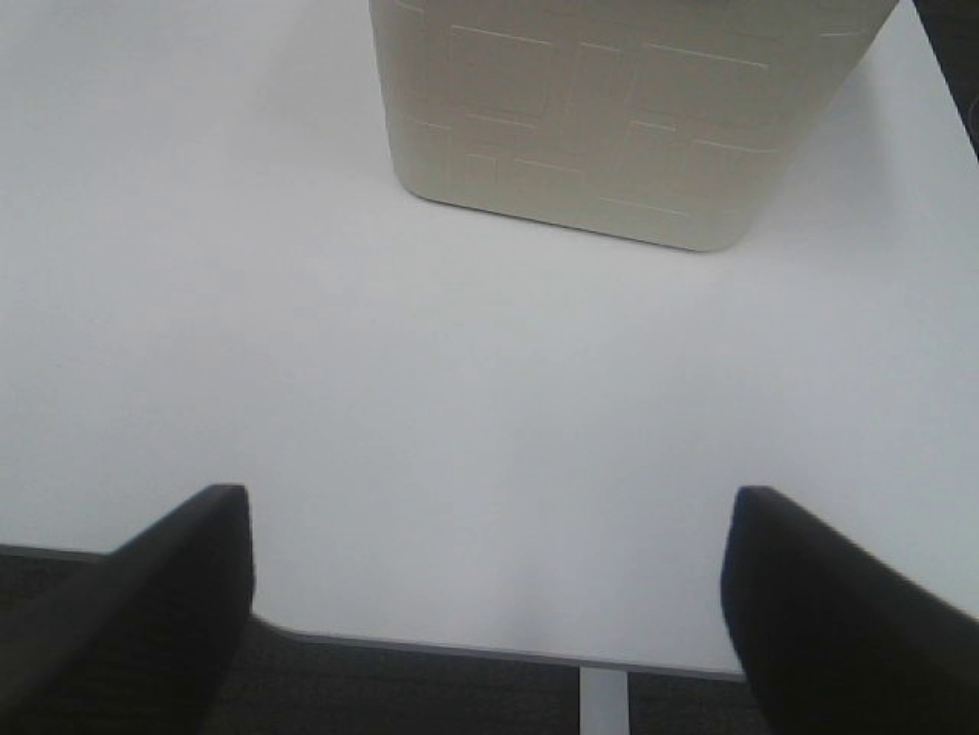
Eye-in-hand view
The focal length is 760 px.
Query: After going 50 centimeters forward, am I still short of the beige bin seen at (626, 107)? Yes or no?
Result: no
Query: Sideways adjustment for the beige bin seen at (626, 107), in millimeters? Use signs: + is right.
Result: 59
